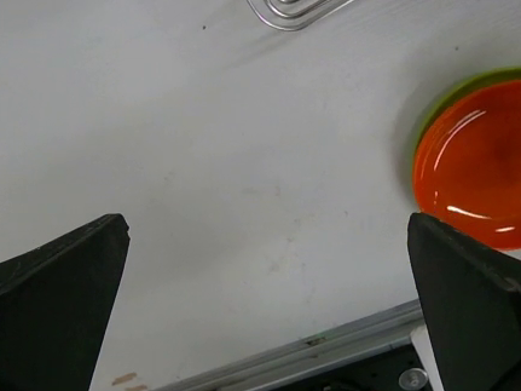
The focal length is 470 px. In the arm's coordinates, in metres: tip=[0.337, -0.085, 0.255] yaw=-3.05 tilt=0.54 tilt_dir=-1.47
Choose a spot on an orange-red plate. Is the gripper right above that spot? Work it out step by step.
Orange-red plate: pixel (503, 159)
Spot straight below the gripper: (276, 87)
Gap right in the picture ≈ 0.188 m
Gap up in the picture ≈ -0.059 m
Picture right, in the arm's axes = (cos(yaw), sin(yaw)) = (cos(-3.05), sin(-3.05)) = (-0.996, -0.091)
Picture up, in the arm's axes = (-sin(yaw), cos(yaw)) = (0.091, -0.996)
Move = gap right * picture right + gap up * picture up = 0.188 * (-0.996, -0.091) + (-0.059) * (0.091, -0.996) = (-0.193, 0.042) m
Goal = tip + move = (0.337, -0.085) + (-0.193, 0.042) = (0.144, -0.043) m
Length of the move = sqrt((-0.193)^2 + 0.042^2) = 0.198 m
Lined up (within 0.02 m)? 0.198 >= 0.02, so no
